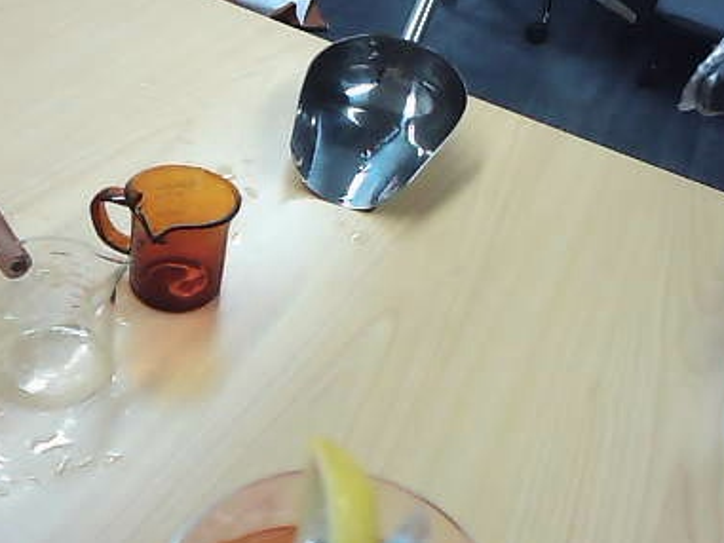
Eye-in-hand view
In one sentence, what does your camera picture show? An amber glass jug with a handle and spout stands on a pale wooden table near a shiny metal scoop, with clear glassware at the left and something yellow at the bottom edge.
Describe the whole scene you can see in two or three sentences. You are looking down at a pale wood-grain table holding a small amber jug, a polished metal scoop and a clear glass item at the left. At the bottom edge there is a round, see-through item with a yellow piece at it. Beyond the table is a dark blue floor with parts of furniture showing.
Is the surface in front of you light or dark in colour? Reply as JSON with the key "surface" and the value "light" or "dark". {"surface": "light"}
Give me the depth of the metal scoop seen at column 371, row 118. Give it in millimetres. Leave out the unit. 658
Estimate how far from the lens pixel column 686, row 359 is. Give it in millimetres. Leave out the unit. 534
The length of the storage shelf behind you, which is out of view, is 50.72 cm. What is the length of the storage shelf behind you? The storage shelf is 50.72 cm long.
In this photo, does pixel column 419, row 357 lie less than 800 mm from the point the shot was taken from? Reply YES or NO. YES
